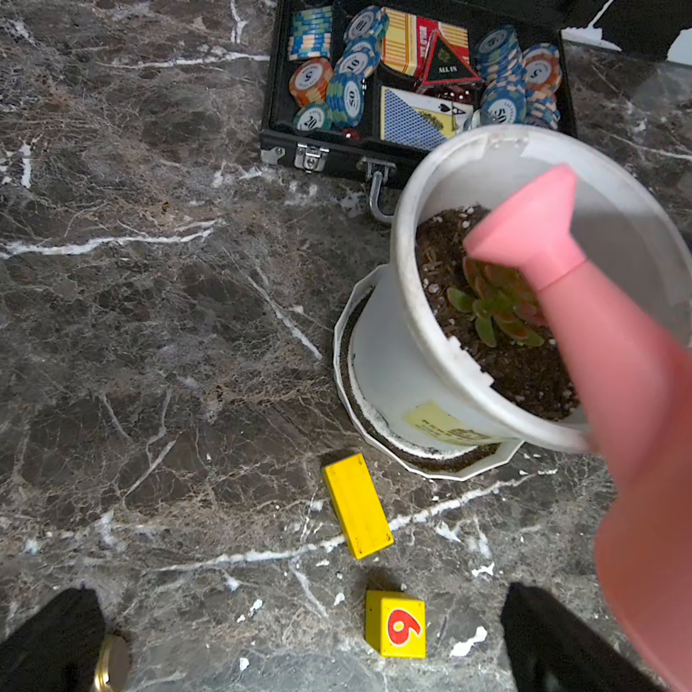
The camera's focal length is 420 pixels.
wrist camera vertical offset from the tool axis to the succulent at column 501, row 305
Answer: Offset is 1.0 cm up.
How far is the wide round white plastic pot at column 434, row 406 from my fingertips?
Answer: 16.0 cm from the fingertips.
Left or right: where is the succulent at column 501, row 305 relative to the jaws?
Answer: Right!
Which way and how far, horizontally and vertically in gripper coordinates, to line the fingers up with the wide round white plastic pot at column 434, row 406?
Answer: Move 7.4 cm right and 3.6 cm down.
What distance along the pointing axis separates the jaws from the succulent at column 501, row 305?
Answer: 16.3 cm in the pointing direction.
